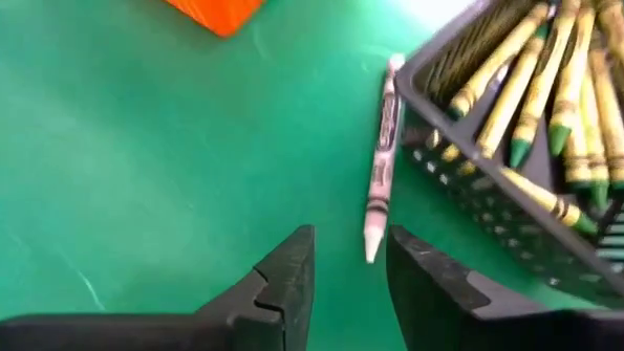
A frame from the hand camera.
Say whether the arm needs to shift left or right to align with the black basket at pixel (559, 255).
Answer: right
